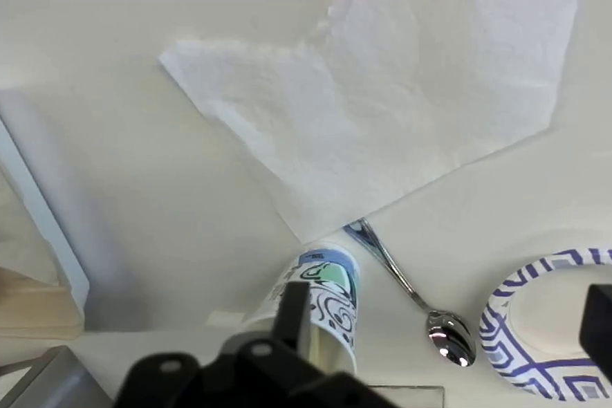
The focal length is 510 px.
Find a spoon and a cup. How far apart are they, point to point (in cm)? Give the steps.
Spoon: at (451, 338), depth ≈ 43.4 cm
Cup: at (335, 297), depth ≈ 36.0 cm
Difference across the image ≈ 10.5 cm
Depth difference = 43.4 - 36.0 = 7.4 cm
Distance = √(difference across the image² + depth difference²) = √(10.5² + 7.4²) = 12.8 cm
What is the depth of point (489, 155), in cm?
36.0
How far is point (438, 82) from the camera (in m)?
0.34
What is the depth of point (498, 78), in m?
0.33
